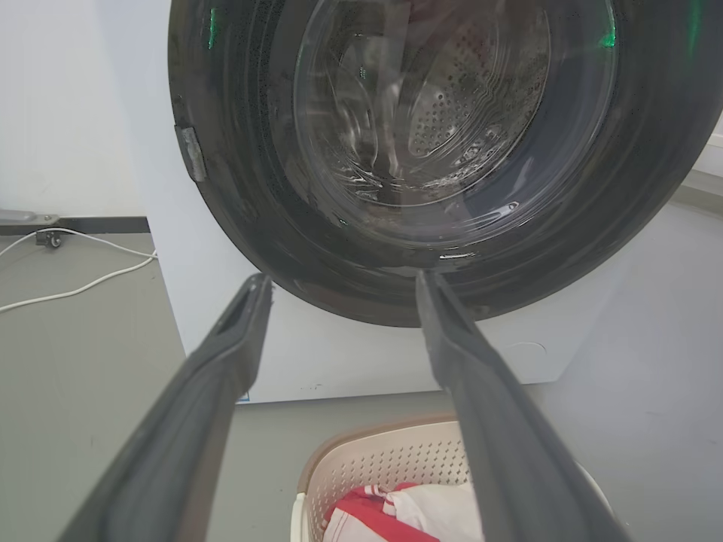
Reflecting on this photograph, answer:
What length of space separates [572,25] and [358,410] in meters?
0.590

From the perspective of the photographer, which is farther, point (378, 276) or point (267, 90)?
point (378, 276)

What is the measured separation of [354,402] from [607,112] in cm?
54.6

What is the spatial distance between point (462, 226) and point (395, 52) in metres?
0.204

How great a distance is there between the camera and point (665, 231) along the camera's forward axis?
1122 millimetres

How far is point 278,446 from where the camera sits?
1.899ft

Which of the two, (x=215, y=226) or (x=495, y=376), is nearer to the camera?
(x=495, y=376)

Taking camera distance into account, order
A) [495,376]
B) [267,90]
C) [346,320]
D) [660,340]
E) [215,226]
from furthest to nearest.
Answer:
1. [660,340]
2. [346,320]
3. [215,226]
4. [267,90]
5. [495,376]

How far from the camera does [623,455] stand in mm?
575

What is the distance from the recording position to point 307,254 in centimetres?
41.4

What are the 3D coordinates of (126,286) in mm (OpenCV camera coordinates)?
(-581, 38, 900)

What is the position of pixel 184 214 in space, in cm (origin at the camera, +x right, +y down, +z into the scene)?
(-19.1, -6.1, 39.5)

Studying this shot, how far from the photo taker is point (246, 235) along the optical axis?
38.0 cm

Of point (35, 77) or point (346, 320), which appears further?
point (35, 77)

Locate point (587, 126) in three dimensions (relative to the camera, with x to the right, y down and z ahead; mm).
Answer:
(231, -148, 374)

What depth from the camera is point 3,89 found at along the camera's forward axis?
2.676 ft

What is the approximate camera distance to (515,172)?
423 millimetres

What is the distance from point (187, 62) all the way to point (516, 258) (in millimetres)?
379

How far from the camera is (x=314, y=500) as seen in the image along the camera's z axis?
0.423m

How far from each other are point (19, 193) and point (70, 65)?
1.397 feet

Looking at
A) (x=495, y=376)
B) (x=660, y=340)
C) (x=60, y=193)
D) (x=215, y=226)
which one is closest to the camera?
(x=495, y=376)

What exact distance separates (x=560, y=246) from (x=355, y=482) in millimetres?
380

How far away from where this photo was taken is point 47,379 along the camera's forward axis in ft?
2.185
